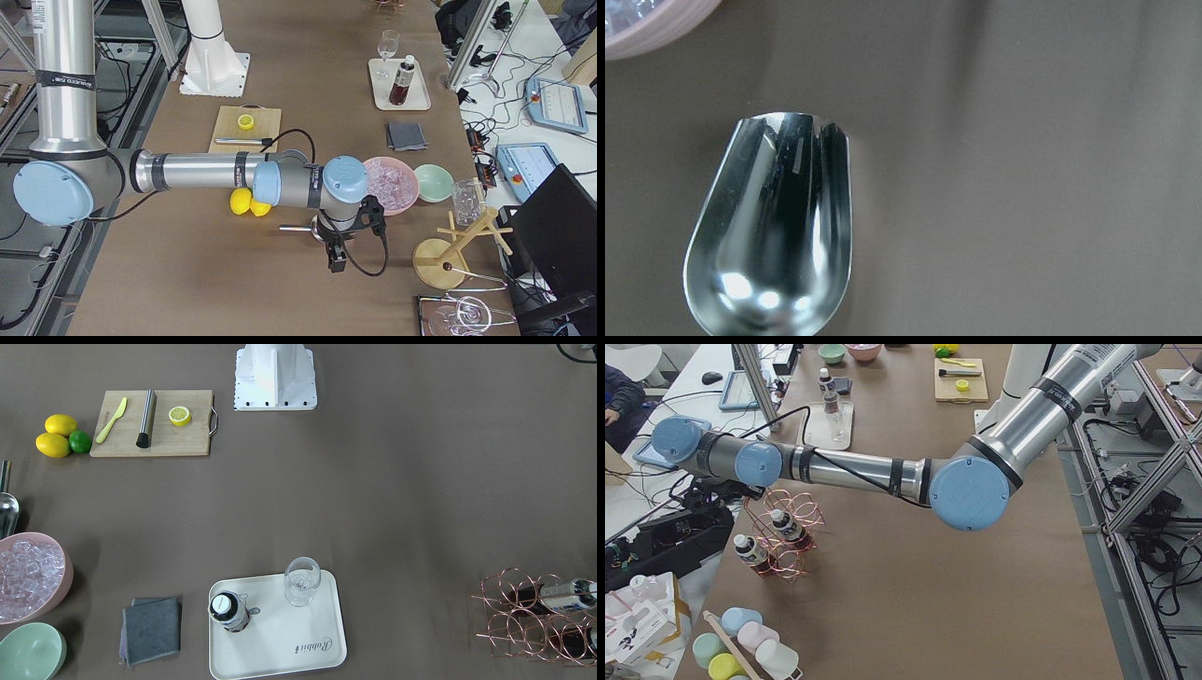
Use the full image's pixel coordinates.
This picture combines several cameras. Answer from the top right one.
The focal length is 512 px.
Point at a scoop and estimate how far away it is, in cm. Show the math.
Location: (772, 262)
Endpoints: (686, 257), (834, 312)
Size in pixels = √((834 - 686)² + (312 - 257)²) = 158 px
Actual size ≈ 9.4 cm
Depth = focal length × actual size / size in pixels = 512 × 9.4 / 158 = 30.5 cm
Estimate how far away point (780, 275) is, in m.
0.313
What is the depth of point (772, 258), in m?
0.313
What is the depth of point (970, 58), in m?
0.337
